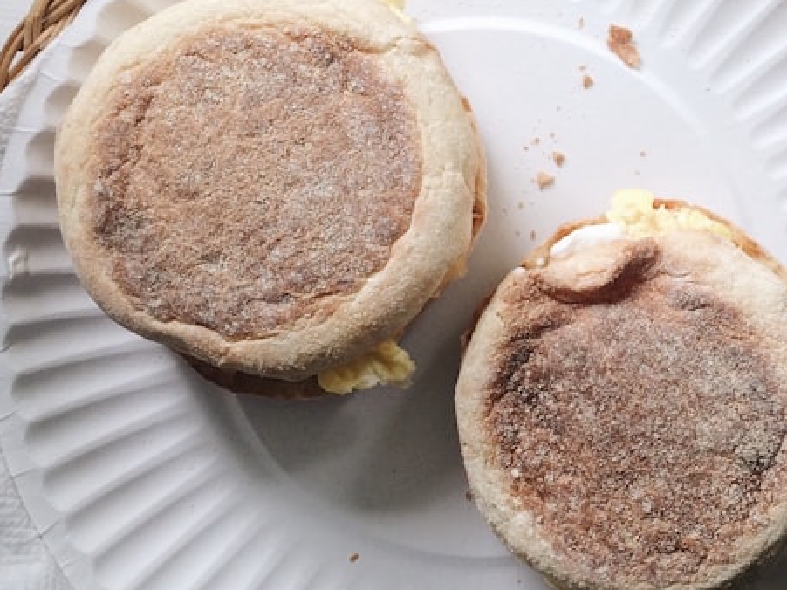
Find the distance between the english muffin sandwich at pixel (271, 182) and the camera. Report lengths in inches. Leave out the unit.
17.9
